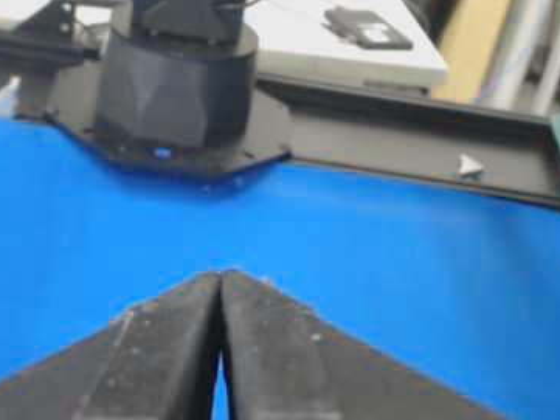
(1) How far is the surface at column 414, row 261 to the surface at column 295, row 79?
Solution: about 27.9 centimetres
(2) How far is the surface at column 290, row 223 to the surface at column 276, row 24?
Solution: about 57.0 centimetres
(3) How far is the surface at column 307, row 98 to the surface at column 337, row 135?
Solution: about 6.4 centimetres
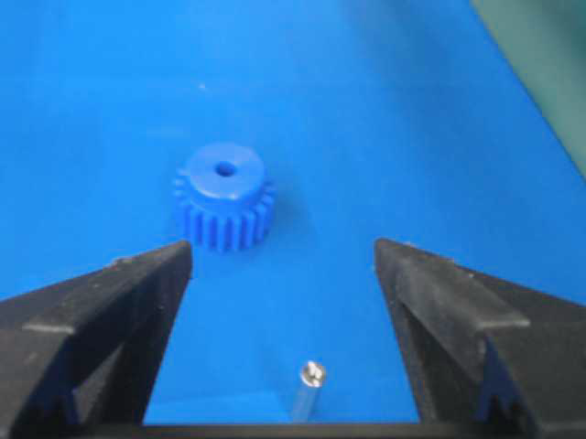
(4) How far is the surface at column 328, row 180 to the surface at column 175, row 364?
Solution: about 17.9 centimetres
(5) How far is the surface at column 83, row 149 to the surface at column 135, row 79?
Solution: about 9.2 centimetres
(6) How far is the surface at column 281, row 208 to the surface at column 319, row 292?
Solution: about 7.2 centimetres
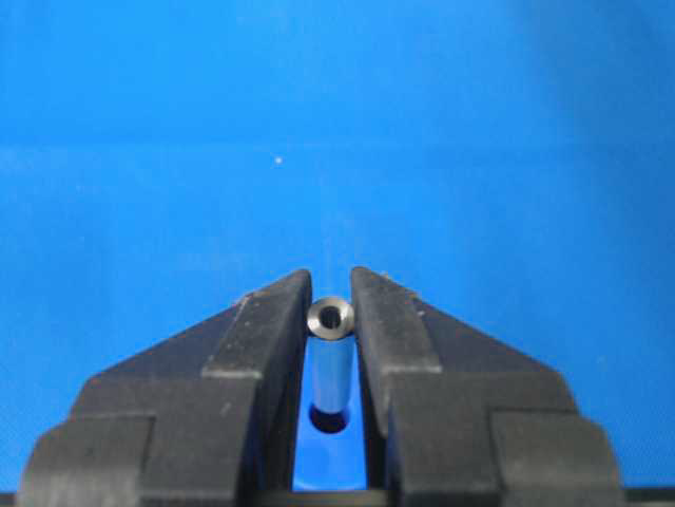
(7) How far is the surface at column 554, row 319 to the surface at column 398, row 221?
Solution: about 8.0 centimetres
(8) How far is the surface at column 669, row 377 to the surface at column 154, row 242?
Solution: about 22.3 centimetres
(9) How far is the surface at column 31, row 158 to the surface at column 462, row 119?
Solution: about 20.7 centimetres
